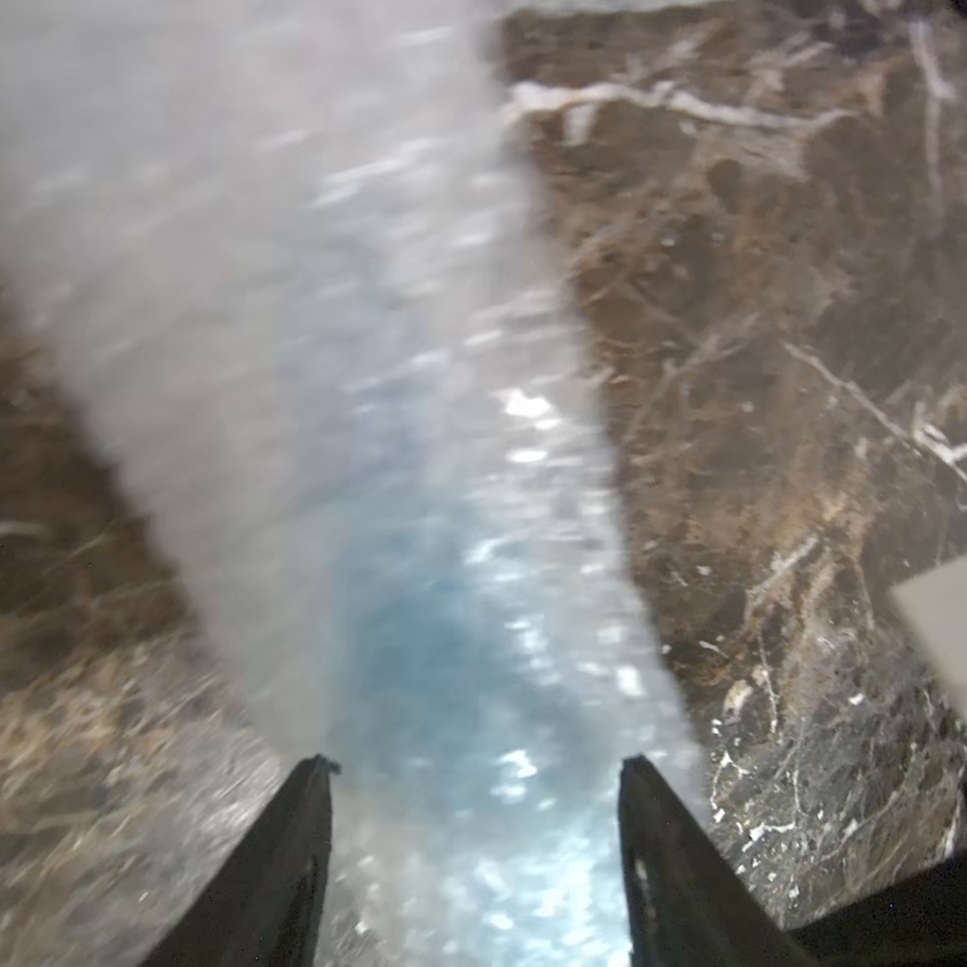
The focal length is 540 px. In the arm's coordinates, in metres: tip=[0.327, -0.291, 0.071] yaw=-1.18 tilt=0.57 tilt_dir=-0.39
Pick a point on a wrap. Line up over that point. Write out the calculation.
Wrap: pixel (425, 636)
Where the gripper would land: (385, 666)
Gap right in the picture ~ 0.011 m
Gap up in the picture ~ 0.006 m
Picture right, in the arm's axes = (cos(yaw), sin(yaw)) = (cos(-1.18), sin(-1.18)) = (0.381, -0.925)
Picture up, in the arm's axes = (-sin(yaw), cos(yaw)) = (0.925, 0.381)
Move = gap right * picture right + gap up * picture up = 0.011 * (0.381, -0.925) + 0.006 * (0.925, 0.381) = (0.010, -0.008) m
New position = tip + move = (0.327, -0.291) + (0.010, -0.008) = (0.337, -0.299) m
Distance to move = sqrt(0.010**2 + (-0.008)**2) = 0.013 m
Lined up to begin with (within 0.02 m)? 0.013 < 0.02, so yes
